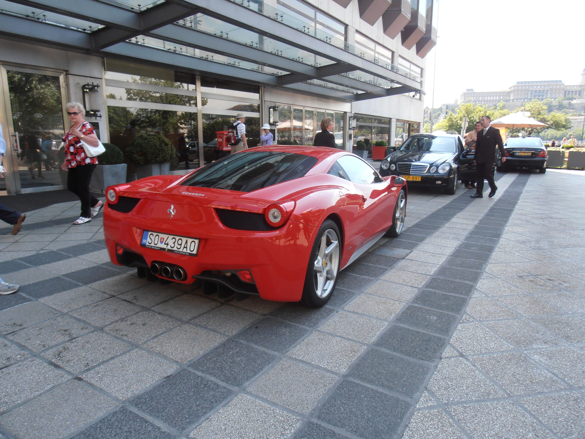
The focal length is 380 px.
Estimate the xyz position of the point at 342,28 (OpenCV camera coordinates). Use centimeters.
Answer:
(254, -979, 1948)

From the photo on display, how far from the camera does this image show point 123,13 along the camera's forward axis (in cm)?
795

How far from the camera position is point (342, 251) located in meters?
3.27

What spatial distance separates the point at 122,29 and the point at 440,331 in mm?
8661

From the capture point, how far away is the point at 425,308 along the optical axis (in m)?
3.07

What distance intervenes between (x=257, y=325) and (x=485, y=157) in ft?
26.2

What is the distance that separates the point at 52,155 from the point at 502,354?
32.3 feet

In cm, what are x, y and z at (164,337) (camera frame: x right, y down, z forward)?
(-85, 78, 252)

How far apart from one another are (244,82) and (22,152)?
8043 millimetres

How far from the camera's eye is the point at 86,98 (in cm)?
943

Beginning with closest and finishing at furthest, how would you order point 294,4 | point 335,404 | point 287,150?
point 335,404 → point 287,150 → point 294,4

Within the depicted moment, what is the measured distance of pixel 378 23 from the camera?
22719mm

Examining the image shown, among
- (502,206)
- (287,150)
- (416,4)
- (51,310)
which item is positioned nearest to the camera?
(51,310)

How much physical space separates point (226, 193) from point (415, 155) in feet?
26.6

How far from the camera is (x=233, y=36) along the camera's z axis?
1048 centimetres

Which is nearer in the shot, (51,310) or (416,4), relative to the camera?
(51,310)

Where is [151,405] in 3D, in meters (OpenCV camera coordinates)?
(-0.69, 0.92, 1.88)

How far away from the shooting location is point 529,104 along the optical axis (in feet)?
258

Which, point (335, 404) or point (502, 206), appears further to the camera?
point (502, 206)

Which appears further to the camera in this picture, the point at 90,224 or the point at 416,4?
the point at 416,4

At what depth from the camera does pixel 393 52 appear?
25.5 m

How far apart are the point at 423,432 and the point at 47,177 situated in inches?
382

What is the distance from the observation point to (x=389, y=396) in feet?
6.54
